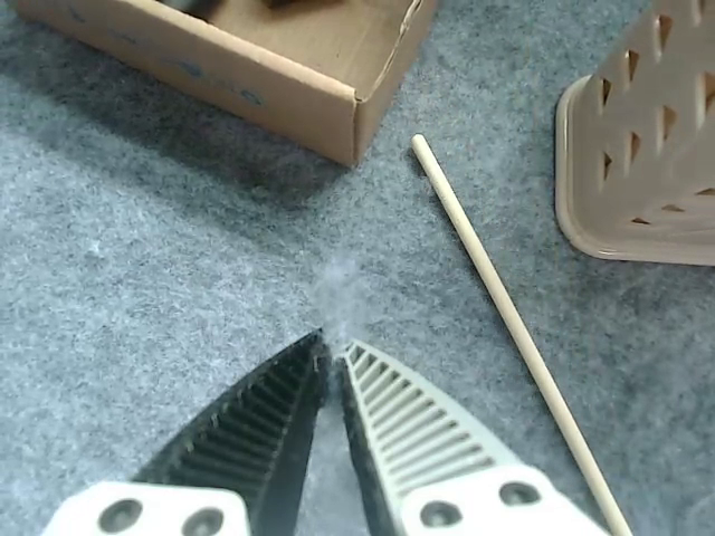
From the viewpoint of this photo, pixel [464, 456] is 8.9 centimetres away.
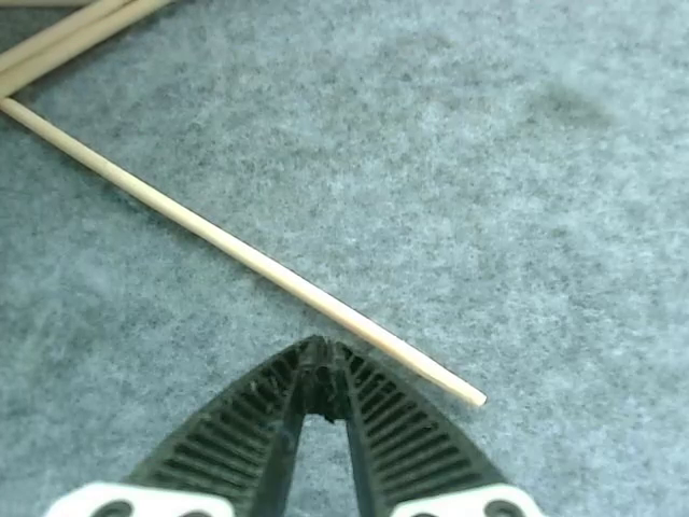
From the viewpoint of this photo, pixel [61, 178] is 16.8 centimetres away.
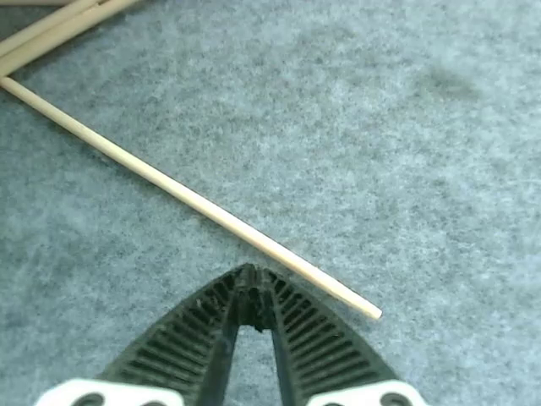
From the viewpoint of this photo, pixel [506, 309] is 14.2 centimetres away.
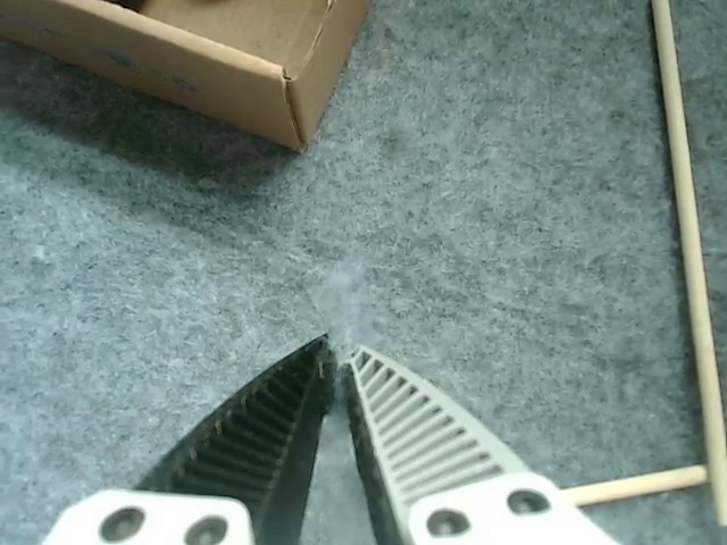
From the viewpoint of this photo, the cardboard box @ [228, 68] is 14.1 centimetres away.
